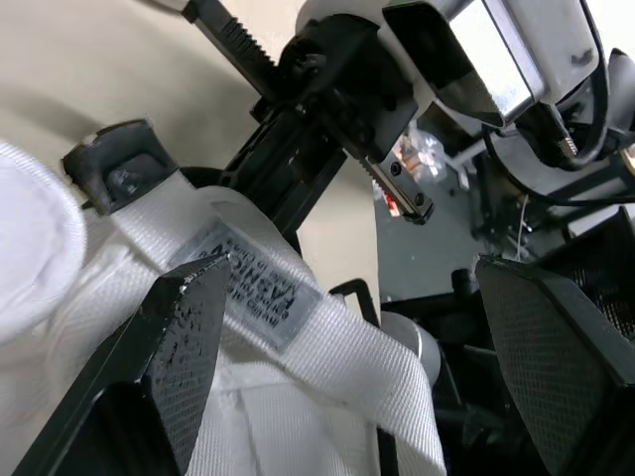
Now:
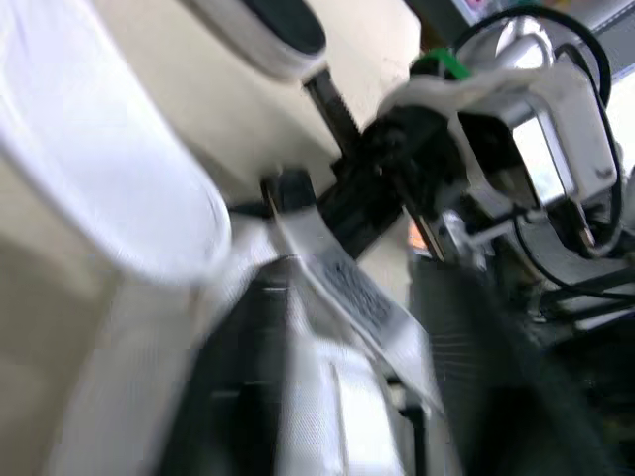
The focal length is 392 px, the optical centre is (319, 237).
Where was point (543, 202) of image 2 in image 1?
[505, 115]
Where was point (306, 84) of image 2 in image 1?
[184, 10]
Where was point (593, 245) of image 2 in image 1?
[576, 154]
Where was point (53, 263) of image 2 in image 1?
out of view
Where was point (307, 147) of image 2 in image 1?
[229, 92]
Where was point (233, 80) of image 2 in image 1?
[117, 22]
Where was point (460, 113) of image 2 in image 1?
[386, 11]
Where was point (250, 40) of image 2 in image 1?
out of view
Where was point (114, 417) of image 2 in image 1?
out of view
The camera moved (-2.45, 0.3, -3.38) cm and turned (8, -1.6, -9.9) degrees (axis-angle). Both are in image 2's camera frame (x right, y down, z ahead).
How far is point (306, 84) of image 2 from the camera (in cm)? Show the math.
In image 1: (184, 10)
Lens distortion: small
Without the rotation = (184, 10) rotated by (-8, 1.6, 9.9) degrees = (238, 62)
Parallax in x = 238 - 306 = -68 px
Pixels from centre = 238 - 319 = -81 px
Depth = (focal length × move right - pixels from centre × move ahead) / parallax = (392 × (-2.45) - (-81) × (-3.38)) / (-68) = (-960.4 - 273.78) / (-68) = -1234.18 / (-68) = 18.1 cm
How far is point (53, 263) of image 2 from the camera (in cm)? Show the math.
In image 1: out of view, so can't triangulate
Depth ≈ 13.6 cm
